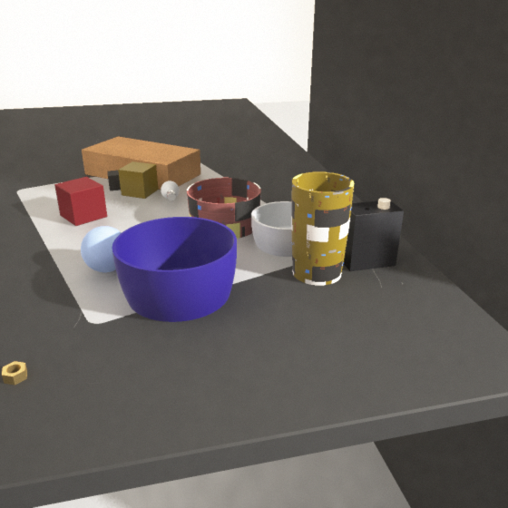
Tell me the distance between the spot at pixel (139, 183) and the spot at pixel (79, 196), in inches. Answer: 4.9 inches.
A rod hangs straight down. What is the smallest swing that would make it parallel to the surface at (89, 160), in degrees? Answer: 0 deg.
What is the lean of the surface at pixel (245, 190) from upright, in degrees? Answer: 3 deg.
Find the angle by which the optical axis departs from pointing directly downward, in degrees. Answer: 62 deg.
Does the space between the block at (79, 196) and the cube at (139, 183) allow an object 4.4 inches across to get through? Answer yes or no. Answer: No.
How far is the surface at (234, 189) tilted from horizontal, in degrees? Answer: 87 deg.
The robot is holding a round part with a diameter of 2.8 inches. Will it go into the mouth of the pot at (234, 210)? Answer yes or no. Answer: Yes.
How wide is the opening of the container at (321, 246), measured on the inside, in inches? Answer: 2.4 inches.
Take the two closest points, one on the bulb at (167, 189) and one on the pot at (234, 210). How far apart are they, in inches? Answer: 2.4 inches.
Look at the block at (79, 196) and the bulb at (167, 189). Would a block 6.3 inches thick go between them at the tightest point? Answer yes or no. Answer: No.
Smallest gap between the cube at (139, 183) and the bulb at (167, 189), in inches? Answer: 0.9 inches.
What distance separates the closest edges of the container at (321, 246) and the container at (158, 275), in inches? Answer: 2.8 inches.
